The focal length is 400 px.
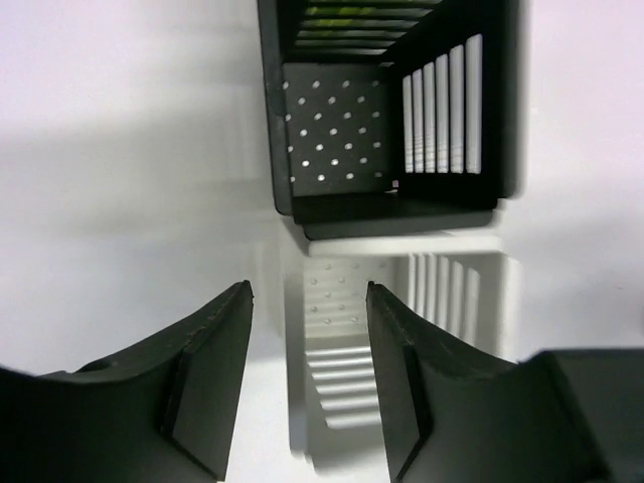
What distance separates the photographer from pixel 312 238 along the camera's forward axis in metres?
0.128

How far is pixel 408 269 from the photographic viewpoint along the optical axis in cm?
23.8

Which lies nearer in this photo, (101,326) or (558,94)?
(101,326)

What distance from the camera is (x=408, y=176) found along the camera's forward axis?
218 mm

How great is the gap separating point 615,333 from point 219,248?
29.2 centimetres

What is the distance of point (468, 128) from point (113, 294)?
201 mm

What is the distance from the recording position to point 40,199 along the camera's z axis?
0.205 m

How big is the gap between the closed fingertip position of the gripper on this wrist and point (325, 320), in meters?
0.102

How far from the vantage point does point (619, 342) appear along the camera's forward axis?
0.294 metres

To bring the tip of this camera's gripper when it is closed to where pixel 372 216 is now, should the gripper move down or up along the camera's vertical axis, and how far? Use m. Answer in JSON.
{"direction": "up", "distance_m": 0.027}

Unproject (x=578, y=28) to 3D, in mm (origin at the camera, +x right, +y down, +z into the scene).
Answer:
(159, -135, 246)

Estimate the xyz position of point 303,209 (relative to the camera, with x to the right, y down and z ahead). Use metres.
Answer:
(-0.009, -0.014, 0.167)

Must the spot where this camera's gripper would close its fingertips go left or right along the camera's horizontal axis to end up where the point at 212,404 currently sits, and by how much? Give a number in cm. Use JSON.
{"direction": "left", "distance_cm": 2.1}

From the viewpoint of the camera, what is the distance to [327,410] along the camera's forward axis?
0.564 ft

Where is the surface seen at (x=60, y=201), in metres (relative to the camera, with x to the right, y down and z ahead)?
(-0.141, -0.021, 0.207)

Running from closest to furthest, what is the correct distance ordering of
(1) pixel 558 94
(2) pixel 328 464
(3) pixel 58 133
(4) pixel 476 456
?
1. (4) pixel 476 456
2. (2) pixel 328 464
3. (3) pixel 58 133
4. (1) pixel 558 94

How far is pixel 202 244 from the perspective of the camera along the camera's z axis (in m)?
0.225

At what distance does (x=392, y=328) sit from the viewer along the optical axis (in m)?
0.097

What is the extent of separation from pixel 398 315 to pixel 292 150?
0.144m

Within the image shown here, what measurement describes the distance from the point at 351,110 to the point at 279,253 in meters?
0.093

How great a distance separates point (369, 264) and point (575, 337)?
169 millimetres

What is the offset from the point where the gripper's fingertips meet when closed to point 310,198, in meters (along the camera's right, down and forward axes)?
(-0.002, -0.042, 0.064)

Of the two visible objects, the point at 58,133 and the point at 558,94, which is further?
the point at 558,94

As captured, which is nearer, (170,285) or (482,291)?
(482,291)

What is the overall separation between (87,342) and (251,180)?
0.131m

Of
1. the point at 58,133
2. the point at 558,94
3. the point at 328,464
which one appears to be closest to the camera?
the point at 328,464

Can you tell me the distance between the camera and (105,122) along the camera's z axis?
0.673 feet
